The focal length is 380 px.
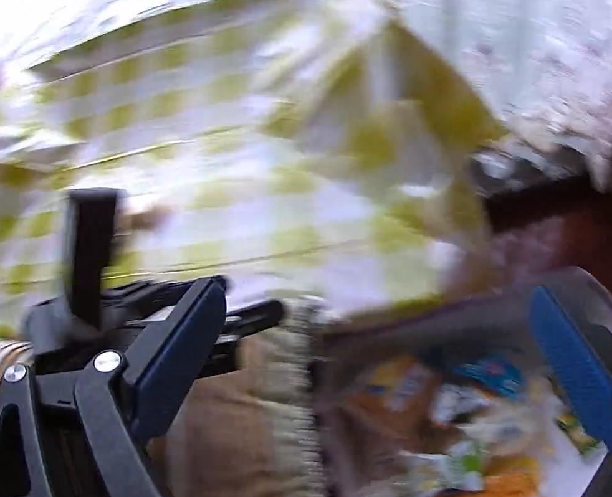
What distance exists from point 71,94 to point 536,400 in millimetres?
973

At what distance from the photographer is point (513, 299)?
0.366m

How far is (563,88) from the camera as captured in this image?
84.7 cm

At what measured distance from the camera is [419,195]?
15.56 inches

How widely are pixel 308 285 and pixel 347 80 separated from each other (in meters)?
0.260

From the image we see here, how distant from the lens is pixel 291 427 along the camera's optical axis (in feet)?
0.897

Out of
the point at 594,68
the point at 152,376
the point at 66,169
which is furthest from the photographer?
the point at 594,68

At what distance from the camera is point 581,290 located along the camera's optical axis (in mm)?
347

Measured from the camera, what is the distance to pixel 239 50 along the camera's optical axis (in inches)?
24.55

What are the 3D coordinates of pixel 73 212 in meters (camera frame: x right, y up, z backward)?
(-0.121, 0.012, -0.172)

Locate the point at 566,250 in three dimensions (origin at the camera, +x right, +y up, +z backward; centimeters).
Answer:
(79.5, -3.8, -99.8)

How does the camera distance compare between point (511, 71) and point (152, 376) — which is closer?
point (152, 376)

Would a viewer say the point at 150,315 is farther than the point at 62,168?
No

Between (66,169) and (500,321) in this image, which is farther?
(66,169)

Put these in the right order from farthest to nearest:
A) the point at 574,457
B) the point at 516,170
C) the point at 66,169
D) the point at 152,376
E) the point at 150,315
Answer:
the point at 516,170 → the point at 66,169 → the point at 574,457 → the point at 150,315 → the point at 152,376

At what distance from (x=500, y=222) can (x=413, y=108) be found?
0.897 m

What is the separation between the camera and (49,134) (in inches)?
24.97

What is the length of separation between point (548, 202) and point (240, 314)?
3.981 feet

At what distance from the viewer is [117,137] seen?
625 millimetres

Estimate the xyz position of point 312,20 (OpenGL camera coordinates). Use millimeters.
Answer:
(-1, 385, -575)

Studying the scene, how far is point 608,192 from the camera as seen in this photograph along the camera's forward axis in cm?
97.4

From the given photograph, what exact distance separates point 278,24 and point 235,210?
382mm

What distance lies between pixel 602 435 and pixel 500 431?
1.109 feet
